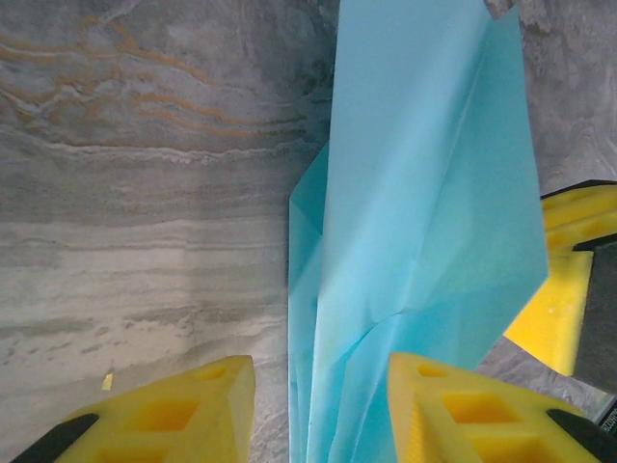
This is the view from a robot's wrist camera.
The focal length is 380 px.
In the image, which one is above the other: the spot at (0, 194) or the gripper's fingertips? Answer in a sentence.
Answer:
The spot at (0, 194) appears above the gripper's fingertips in the image.
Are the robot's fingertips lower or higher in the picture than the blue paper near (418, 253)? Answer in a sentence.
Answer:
In the picture, the robot's fingertips appear lower than the blue paper near (418, 253).
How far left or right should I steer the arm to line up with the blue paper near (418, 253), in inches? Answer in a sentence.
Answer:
The lateral move that lines the hand up with the blue paper near (418, 253) is 1.2in to the right.
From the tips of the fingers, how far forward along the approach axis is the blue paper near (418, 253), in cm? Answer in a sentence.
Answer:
Counting only the direction the gripper points, the blue paper near (418, 253) is ahead of the jaw tips by 3.2cm.
